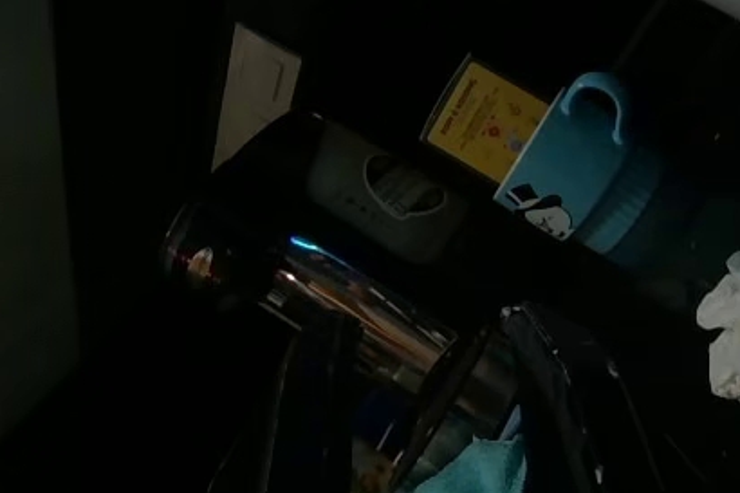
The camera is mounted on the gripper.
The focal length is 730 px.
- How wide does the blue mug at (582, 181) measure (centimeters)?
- Just about 8.3 cm.
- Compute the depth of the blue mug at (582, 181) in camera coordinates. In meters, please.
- 0.457 m, roughly.
